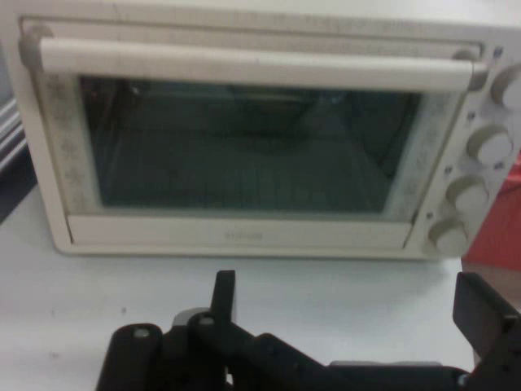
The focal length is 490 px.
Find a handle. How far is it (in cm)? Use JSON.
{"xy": [253, 70], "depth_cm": 39.0}
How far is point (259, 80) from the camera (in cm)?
39.5
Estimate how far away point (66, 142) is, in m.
0.487
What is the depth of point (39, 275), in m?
0.576
